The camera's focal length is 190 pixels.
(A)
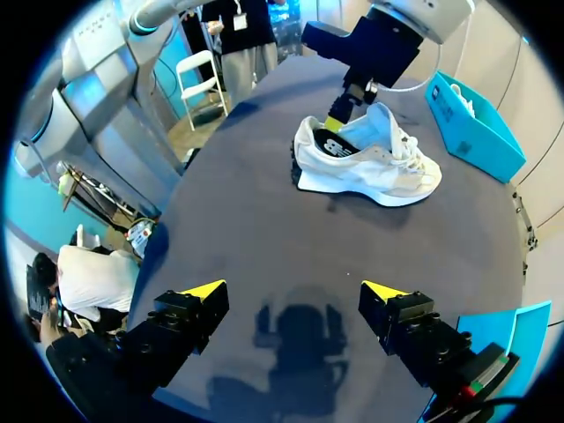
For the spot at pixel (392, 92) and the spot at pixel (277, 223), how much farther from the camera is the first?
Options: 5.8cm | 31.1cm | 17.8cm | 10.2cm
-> 17.8cm
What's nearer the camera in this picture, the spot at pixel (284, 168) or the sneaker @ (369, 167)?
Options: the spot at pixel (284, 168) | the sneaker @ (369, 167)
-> the sneaker @ (369, 167)
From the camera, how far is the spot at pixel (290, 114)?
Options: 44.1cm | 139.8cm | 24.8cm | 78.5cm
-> 44.1cm
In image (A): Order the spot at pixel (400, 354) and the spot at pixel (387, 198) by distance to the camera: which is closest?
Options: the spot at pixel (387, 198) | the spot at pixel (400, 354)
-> the spot at pixel (400, 354)
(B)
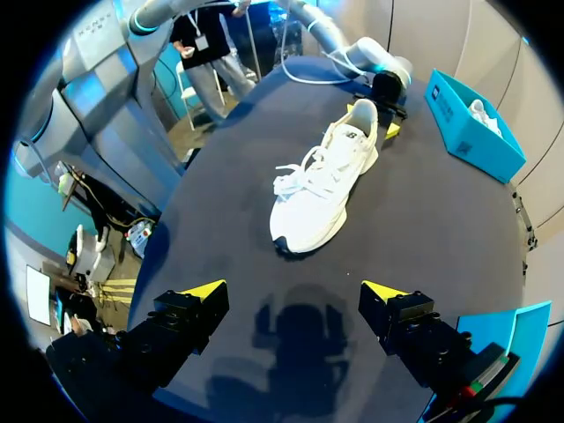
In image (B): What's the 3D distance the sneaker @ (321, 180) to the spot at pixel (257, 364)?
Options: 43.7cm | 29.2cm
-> 29.2cm
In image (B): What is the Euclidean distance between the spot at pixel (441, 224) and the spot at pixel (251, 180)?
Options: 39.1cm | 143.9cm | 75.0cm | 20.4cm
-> 39.1cm
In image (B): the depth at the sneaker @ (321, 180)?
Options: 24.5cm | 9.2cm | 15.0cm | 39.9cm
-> 24.5cm
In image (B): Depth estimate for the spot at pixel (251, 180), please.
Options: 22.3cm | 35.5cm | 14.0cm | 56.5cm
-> 35.5cm
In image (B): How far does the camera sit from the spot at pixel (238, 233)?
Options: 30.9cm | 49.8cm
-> 30.9cm
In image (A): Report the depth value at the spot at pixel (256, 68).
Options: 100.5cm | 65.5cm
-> 100.5cm
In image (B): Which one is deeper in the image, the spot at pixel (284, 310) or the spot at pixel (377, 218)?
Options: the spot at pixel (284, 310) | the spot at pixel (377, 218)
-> the spot at pixel (377, 218)
